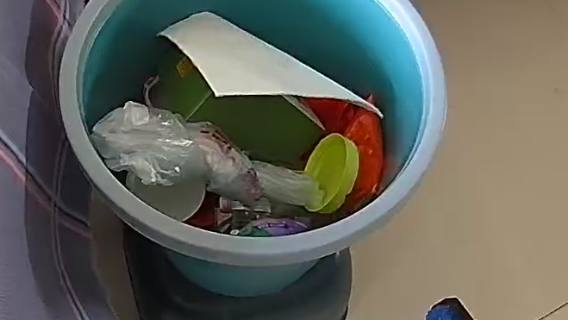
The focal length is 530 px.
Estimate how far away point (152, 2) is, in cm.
37.3
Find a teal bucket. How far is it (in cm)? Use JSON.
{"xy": [386, 17], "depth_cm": 33.9}
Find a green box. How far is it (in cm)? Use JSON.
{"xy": [259, 122], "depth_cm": 36.7}
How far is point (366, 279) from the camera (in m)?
0.677
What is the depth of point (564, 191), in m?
0.714
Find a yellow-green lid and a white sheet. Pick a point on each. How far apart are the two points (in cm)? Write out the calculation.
Yellow-green lid: at (338, 166), depth ~ 34.6 cm
White sheet: at (259, 61), depth ~ 33.7 cm
Difference in the image plane ~ 8.7 cm
Depth difference = 34.6 - 33.7 = 0.9 cm
Total distance = sqrt(difference in the image plane**2 + depth difference**2) = sqrt(8.7**2 + 0.9**2) = 8.7 cm
